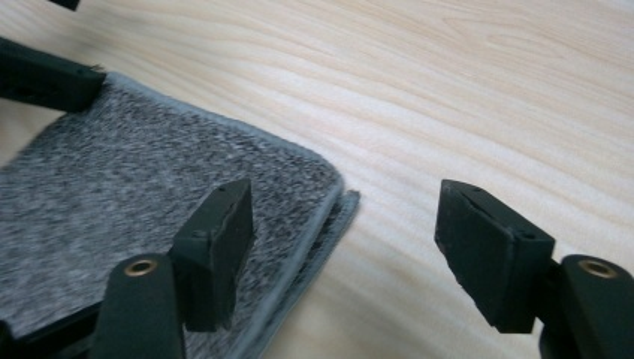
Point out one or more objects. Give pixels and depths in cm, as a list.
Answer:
- towel (151,171): 14.9 cm

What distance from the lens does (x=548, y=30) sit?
0.173 meters

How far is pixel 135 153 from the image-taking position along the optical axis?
0.505 ft

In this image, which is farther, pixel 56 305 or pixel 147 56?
pixel 147 56

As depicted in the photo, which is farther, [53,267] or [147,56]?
[147,56]

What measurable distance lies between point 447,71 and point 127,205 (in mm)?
168

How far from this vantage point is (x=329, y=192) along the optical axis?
0.453 ft

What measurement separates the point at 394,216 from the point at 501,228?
65 millimetres

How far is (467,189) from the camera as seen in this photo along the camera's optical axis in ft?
0.293

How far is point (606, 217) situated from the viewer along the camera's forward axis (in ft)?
0.416

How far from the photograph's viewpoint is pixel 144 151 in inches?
6.00

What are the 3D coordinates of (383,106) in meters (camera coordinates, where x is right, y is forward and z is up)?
(0.033, 0.160, 0.035)

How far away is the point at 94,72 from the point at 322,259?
0.145m

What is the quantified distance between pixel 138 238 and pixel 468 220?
12.6 cm

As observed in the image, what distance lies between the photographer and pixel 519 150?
0.143 metres

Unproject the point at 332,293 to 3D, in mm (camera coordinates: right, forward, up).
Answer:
(6, 123, -43)

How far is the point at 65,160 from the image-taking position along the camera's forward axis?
6.25 inches

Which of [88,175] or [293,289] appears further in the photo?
[88,175]
